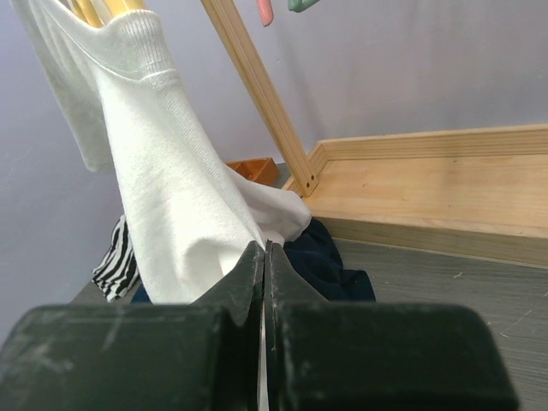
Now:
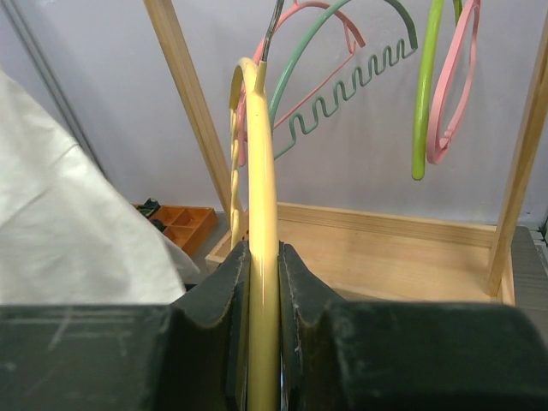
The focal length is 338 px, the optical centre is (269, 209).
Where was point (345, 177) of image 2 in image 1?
[433, 90]
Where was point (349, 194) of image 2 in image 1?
[441, 113]
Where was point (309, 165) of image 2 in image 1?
[382, 83]
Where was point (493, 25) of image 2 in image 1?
out of view
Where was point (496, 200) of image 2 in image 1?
out of view
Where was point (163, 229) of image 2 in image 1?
hidden
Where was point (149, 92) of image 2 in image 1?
[184, 32]
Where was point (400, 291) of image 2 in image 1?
[535, 226]
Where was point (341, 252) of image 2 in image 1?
[436, 185]
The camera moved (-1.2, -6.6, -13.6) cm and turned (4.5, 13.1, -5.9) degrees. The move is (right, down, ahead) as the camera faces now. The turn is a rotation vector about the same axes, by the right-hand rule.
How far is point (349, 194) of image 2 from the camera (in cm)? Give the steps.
In image 1: (441, 113)
Lens distortion: small
With the camera's turn undone = (441, 113) rotated by (-4.5, -13.1, 5.9) degrees = (357, 160)
Shift in y = 160 − 194 = -34 px
Pixels from centre = 160 − 209 = -49 px
Depth = (focal length × move down − pixels from centre × move ahead) ÷ shift = (338 × (-6.6) − (-49) × (-13.6)) ÷ (-34) = (-2230.8 − 666.4) ÷ (-34) = -2897.2 ÷ (-34) = 85.2 cm
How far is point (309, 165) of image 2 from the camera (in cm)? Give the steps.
In image 1: (382, 83)
Lens distortion: small
With the camera's turn undone = (382, 83) rotated by (-4.5, -13.1, 5.9) degrees = (309, 125)
Shift in y = 125 − 165 = -40 px
Pixels from centre = 125 − 209 = -84 px
Depth = (focal length × move down − pixels from centre × move ahead) ÷ shift = (338 × (-6.6) − (-84) × (-13.6)) ÷ (-40) = (-2230.8 − 1142.4) ÷ (-40) = -3373.2 ÷ (-40) = 84.3 cm
